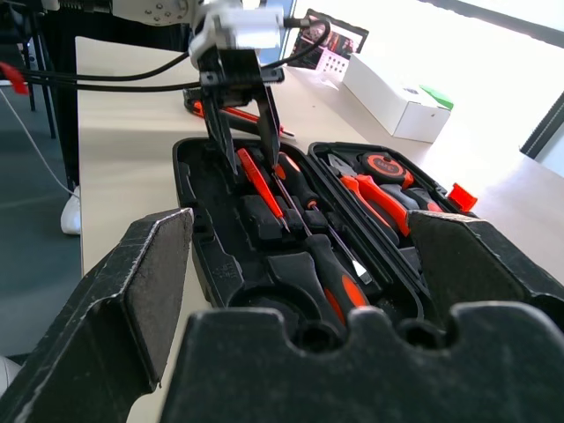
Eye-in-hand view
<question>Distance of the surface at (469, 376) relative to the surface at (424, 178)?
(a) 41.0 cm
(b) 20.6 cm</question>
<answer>(a)</answer>
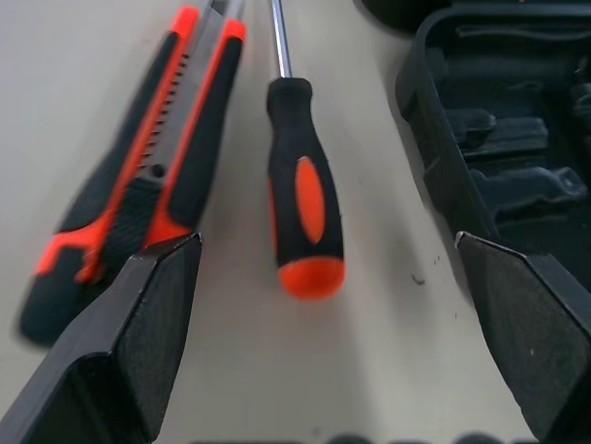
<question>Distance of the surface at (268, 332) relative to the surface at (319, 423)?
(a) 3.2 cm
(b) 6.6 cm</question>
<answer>(a)</answer>
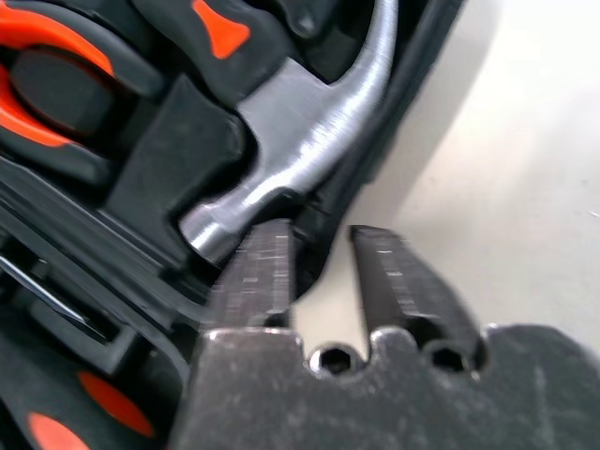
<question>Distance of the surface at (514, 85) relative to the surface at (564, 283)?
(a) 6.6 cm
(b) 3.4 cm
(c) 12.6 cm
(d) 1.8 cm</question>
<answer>(a)</answer>
